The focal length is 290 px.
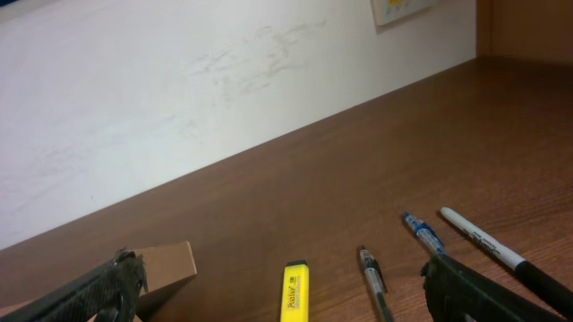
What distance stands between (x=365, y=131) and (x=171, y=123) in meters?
0.381

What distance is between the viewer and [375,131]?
51.3cm

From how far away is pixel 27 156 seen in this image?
0.557 metres

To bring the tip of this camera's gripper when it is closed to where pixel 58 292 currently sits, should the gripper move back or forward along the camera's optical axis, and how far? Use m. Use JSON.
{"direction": "back", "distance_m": 0.030}

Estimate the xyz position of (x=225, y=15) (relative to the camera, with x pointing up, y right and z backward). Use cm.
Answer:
(26.1, -10.6, -52.2)

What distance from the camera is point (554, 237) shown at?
0.247 metres

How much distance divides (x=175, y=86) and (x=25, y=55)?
0.243m

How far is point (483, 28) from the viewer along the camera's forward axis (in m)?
0.615

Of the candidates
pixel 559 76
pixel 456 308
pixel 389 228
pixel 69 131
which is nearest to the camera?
pixel 456 308

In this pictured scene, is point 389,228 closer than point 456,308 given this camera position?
No

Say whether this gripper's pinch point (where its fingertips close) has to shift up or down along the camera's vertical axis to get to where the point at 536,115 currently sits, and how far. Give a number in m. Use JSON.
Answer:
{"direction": "up", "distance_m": 0.096}

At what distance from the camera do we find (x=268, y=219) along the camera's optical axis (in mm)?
403

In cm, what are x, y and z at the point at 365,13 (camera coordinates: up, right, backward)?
(28.7, 16.1, -56.7)

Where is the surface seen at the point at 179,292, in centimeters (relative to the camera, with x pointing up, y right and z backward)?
(-15.7, -12.3, -34.1)

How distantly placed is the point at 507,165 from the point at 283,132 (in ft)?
1.332

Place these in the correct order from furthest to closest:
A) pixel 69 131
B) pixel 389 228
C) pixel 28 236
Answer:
pixel 28 236, pixel 69 131, pixel 389 228

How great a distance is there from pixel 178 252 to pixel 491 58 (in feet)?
2.326

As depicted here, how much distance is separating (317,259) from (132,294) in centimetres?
24.9

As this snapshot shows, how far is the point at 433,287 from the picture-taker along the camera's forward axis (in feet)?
0.288

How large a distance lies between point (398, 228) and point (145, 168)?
51.8 cm

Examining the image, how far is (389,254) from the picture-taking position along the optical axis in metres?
0.288

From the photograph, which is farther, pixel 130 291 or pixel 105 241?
pixel 105 241

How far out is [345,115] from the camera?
2.020 feet

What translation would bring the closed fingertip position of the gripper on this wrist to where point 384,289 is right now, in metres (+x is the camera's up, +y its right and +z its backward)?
(-0.080, 0.090, -0.163)

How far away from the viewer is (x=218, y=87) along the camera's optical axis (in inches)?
22.53

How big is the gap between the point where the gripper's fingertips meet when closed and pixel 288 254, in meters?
0.252

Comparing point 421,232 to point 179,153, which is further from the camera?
point 179,153
